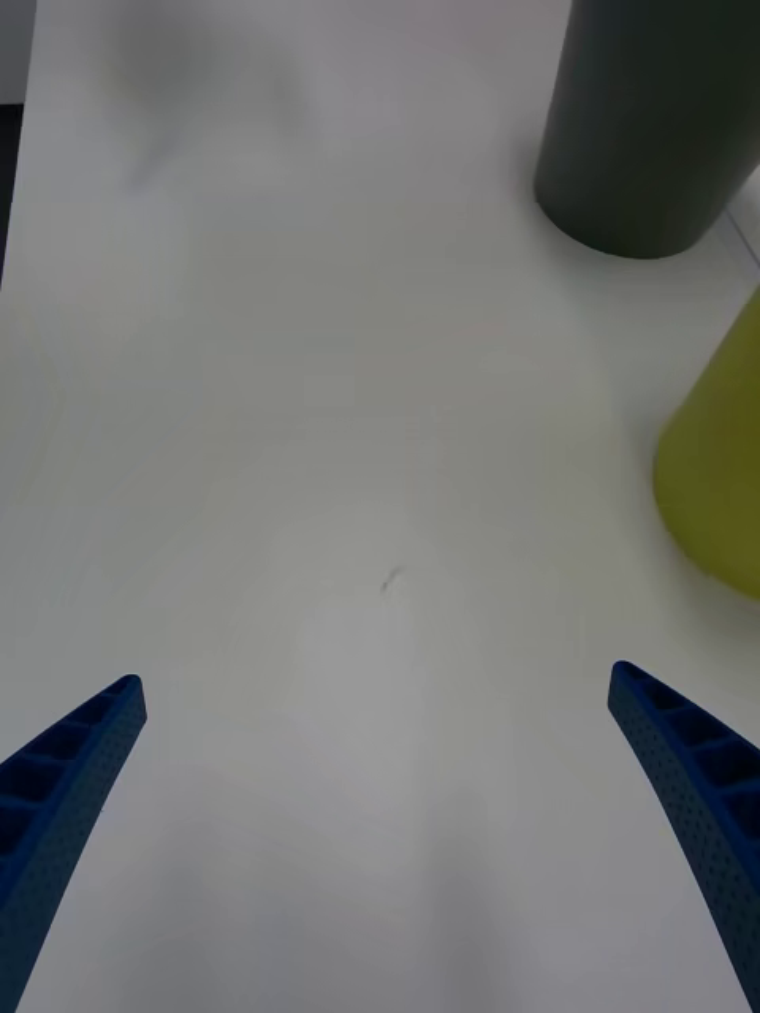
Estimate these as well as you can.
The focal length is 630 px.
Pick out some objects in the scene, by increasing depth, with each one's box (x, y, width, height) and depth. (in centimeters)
- yellow cup: [654, 290, 106, 308], 34.7 cm
- dark green cup: [534, 0, 226, 258], 40.7 cm

